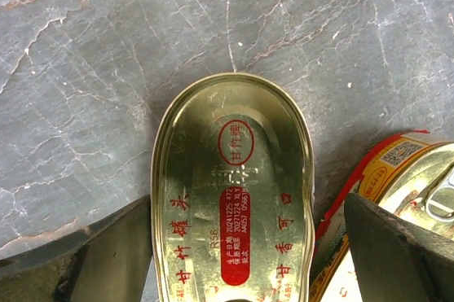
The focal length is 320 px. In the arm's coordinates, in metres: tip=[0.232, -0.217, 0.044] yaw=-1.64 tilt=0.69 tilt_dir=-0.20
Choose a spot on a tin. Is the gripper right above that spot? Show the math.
Tin: pixel (232, 170)
Going straight down, the gripper lands at: (250, 200)
Offset right in the picture ≈ -0.008 m
Offset up in the picture ≈ 0.017 m
Picture right, in the arm's axes = (cos(yaw), sin(yaw)) = (cos(-1.64), sin(-1.64)) = (-0.069, -0.998)
Picture up, in the arm's axes = (-sin(yaw), cos(yaw)) = (0.998, -0.069)
Move = offset right · picture right + offset up · picture up = -0.008 · (-0.069, -0.998) + 0.017 · (0.998, -0.069) = (0.018, 0.007) m
Target = tip + move = (0.232, -0.217) + (0.018, 0.007) = (0.250, -0.210) m
Length of the move = √(0.018² + 0.007²) = 0.019 m
Lined up (within 0.02 m)? 0.019 < 0.02, so yes
